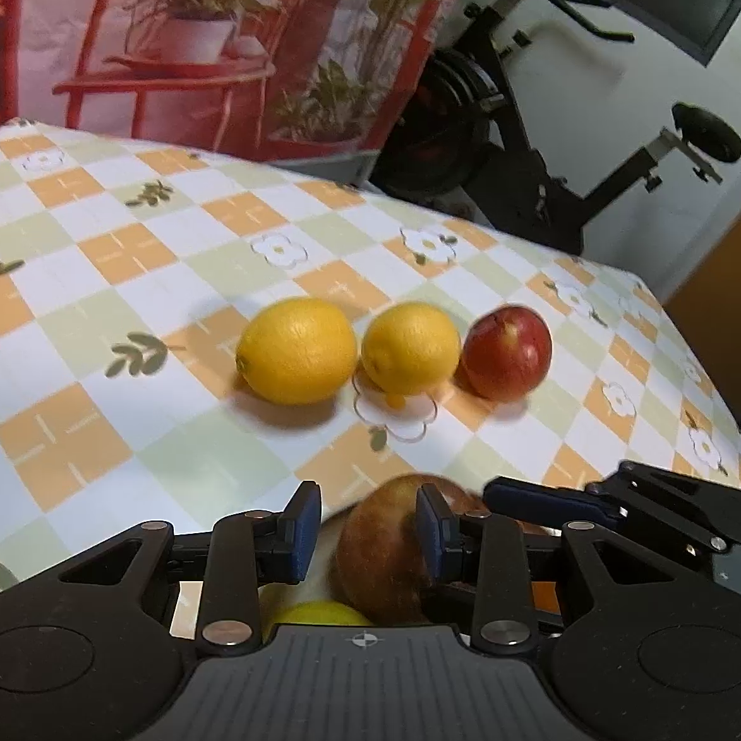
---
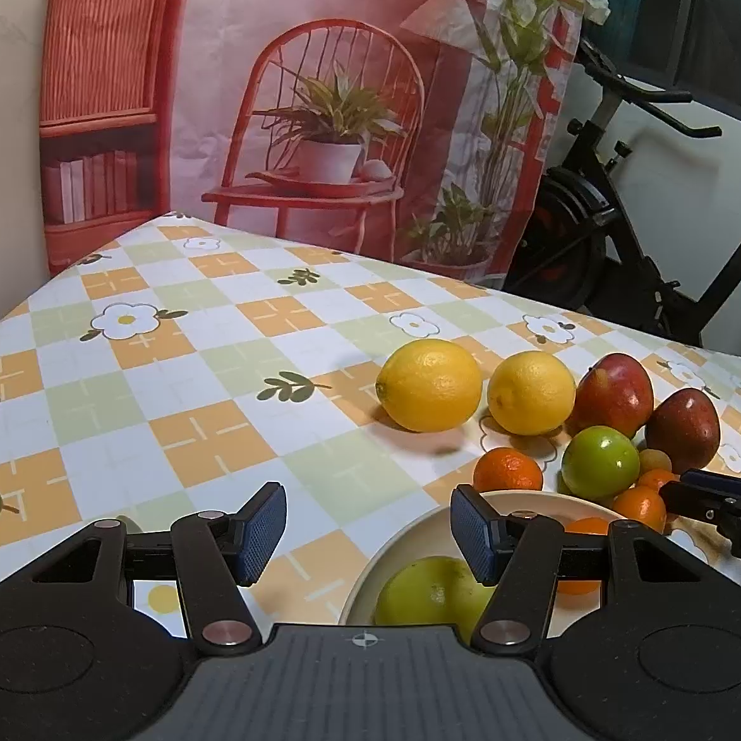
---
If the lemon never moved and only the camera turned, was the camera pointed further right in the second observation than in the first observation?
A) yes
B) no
B
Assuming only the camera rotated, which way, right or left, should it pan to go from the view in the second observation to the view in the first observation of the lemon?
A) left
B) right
B
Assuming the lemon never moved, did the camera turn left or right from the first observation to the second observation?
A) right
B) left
B
